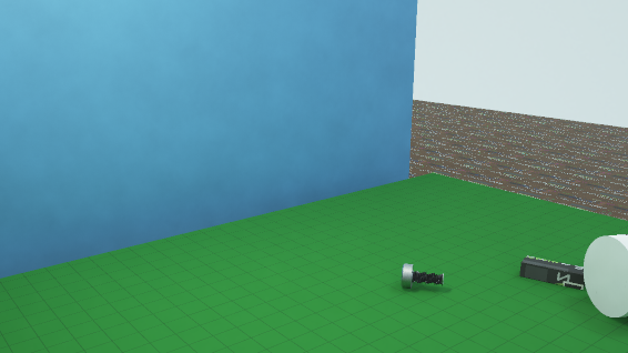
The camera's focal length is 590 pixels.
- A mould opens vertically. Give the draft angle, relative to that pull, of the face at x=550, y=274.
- Roughly 1°.
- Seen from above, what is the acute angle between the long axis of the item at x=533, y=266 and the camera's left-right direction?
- Roughly 34°.
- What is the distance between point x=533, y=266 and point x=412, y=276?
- Roughly 12.1cm.
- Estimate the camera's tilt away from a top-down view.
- Roughly 75°.
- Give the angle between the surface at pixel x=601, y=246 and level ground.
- Roughly 90°.
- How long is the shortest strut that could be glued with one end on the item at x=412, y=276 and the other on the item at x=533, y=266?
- Roughly 8.3cm.
